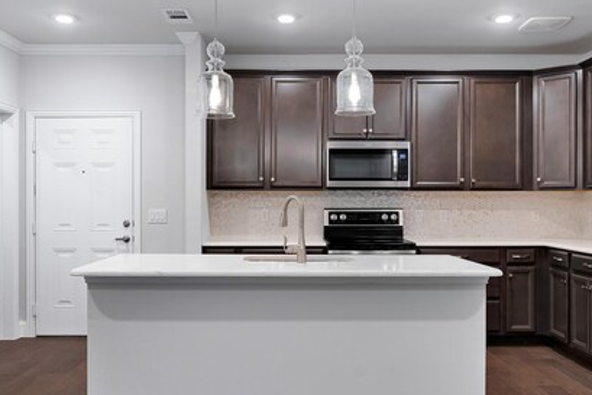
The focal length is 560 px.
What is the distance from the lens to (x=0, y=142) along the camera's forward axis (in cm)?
487

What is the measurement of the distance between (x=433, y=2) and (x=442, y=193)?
2039 millimetres

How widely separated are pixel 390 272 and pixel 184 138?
9.14 feet

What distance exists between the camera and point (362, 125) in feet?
16.4

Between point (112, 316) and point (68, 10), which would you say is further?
point (68, 10)

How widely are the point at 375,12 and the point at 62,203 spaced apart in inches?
124

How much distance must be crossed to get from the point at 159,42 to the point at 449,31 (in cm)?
245

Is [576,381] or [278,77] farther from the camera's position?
[278,77]

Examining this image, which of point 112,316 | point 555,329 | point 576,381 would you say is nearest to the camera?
point 112,316

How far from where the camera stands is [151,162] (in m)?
4.99

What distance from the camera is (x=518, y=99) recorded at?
504 centimetres

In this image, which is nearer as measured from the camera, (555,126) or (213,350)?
(213,350)

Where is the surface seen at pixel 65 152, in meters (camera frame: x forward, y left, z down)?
(5.00, 2.06, -0.40)

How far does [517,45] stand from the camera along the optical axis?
4.95 metres

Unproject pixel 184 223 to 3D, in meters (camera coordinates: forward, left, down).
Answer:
(4.95, 0.98, 0.23)

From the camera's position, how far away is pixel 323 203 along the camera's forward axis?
5.34 metres

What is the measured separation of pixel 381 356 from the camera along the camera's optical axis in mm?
2941

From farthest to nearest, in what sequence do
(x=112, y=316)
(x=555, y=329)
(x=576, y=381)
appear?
(x=555, y=329), (x=576, y=381), (x=112, y=316)

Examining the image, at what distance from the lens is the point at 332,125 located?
16.4 ft

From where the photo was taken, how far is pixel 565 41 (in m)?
4.83

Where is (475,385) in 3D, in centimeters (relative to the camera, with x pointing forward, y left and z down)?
(296, -95, 100)

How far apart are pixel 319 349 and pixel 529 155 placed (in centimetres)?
311

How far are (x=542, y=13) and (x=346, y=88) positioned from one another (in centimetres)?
215
